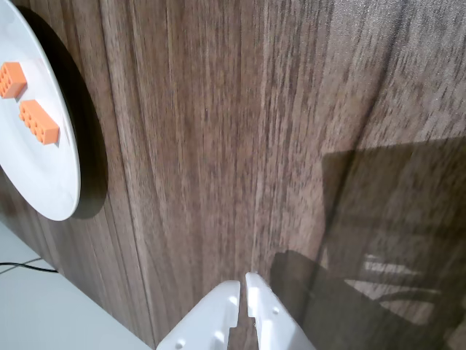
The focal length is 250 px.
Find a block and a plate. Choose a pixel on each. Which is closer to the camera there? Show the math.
Block: pixel (42, 127), depth: about 20.4 cm
Plate: pixel (42, 171), depth: about 26.0 cm
Compare the depths: 20.4 < 26.0
Closer: block
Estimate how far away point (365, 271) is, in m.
0.109
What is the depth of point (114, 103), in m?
0.169
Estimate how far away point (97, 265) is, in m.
0.299
